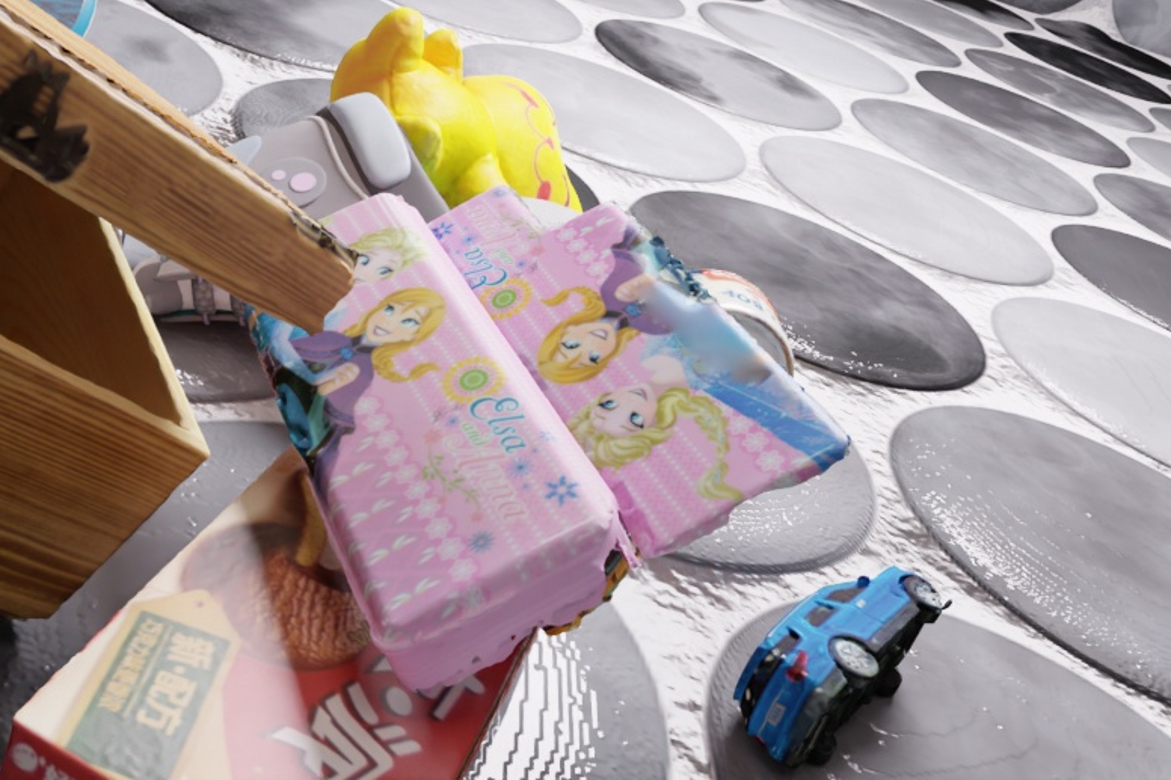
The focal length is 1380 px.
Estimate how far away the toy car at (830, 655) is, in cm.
56.3
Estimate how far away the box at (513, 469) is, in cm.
49.9
